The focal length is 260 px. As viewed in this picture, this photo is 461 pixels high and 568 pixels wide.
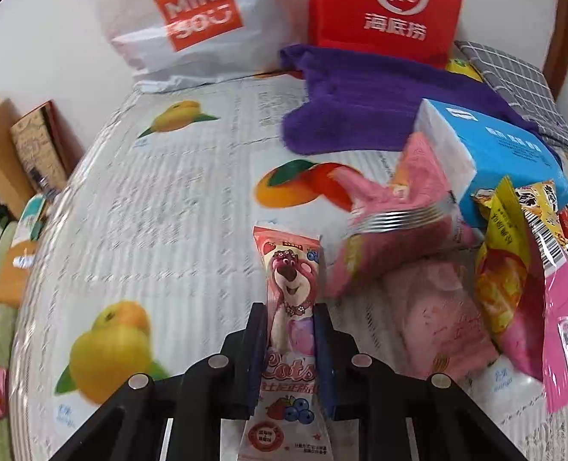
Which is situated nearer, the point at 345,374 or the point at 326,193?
the point at 345,374

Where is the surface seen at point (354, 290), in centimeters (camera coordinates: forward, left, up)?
(13.5, -3.7, -3.2)

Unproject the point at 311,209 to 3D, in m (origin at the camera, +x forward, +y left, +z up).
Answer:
(0.168, -0.018, 0.014)

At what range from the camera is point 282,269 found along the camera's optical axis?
11.7cm

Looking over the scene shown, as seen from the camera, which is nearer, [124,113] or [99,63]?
[124,113]

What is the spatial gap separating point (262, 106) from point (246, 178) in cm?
11.4

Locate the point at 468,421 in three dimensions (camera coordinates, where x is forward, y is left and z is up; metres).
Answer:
(0.042, -0.048, -0.049)

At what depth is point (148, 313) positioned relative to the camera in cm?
12.6

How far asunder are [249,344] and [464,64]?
0.539 metres

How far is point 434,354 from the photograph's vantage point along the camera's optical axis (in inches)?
3.73

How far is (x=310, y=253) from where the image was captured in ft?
0.423

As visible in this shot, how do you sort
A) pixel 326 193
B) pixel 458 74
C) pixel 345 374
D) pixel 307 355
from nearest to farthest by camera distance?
pixel 345 374 → pixel 307 355 → pixel 326 193 → pixel 458 74

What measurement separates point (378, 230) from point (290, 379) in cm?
7.6

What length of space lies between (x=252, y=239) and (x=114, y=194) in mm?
129

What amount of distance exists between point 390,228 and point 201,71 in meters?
0.316

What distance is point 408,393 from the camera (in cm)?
5.9

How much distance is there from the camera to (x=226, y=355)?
7.5 centimetres

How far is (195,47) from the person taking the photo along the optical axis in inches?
9.92

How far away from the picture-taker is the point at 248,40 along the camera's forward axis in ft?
0.860

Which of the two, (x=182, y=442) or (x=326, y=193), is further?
(x=326, y=193)

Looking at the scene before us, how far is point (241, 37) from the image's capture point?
256mm

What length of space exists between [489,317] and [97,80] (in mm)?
665

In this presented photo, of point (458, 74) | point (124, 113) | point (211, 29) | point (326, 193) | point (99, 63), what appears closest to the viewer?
point (326, 193)
